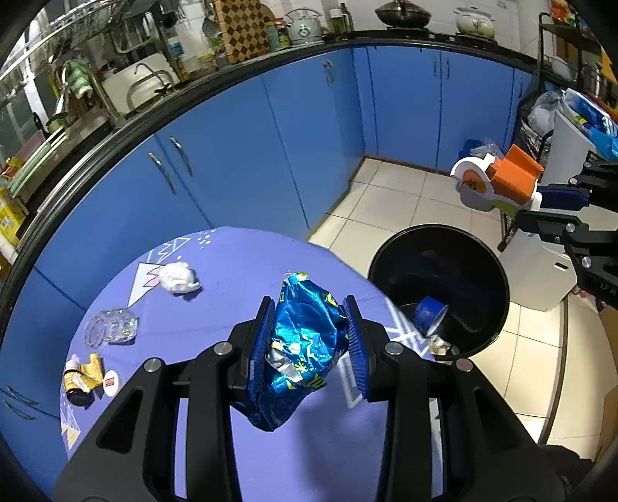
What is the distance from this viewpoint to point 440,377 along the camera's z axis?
63 mm

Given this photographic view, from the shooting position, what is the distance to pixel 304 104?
75.3 centimetres

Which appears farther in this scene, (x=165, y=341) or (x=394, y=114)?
(x=394, y=114)

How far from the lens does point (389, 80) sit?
3.111ft

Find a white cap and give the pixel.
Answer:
(111, 382)

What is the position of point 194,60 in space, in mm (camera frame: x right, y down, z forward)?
(-504, -833, 716)

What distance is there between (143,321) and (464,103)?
1.392m

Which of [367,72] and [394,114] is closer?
[367,72]

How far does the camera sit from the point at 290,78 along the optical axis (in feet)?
2.121

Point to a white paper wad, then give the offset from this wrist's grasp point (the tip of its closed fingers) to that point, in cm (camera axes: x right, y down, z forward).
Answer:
(178,278), offset (-16.2, 0.3, 13.4)

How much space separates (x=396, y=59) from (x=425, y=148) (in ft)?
1.761

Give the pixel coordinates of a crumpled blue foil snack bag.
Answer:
[299, 344]

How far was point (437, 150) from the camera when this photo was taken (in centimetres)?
111.5

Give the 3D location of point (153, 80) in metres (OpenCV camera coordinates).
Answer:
(-0.605, -0.655, 0.603)

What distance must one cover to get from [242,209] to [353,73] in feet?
3.101

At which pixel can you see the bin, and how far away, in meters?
[440, 270], 0.418 meters

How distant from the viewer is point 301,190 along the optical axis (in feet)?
3.041

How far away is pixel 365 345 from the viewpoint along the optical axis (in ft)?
0.253

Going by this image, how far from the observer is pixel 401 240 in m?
0.361

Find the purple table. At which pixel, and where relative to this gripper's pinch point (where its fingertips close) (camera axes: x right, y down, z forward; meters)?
(232, 270), offset (-0.095, -0.006, 0.158)

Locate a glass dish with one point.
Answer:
(112, 328)

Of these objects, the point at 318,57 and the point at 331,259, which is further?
the point at 318,57

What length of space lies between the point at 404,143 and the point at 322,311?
1397 mm
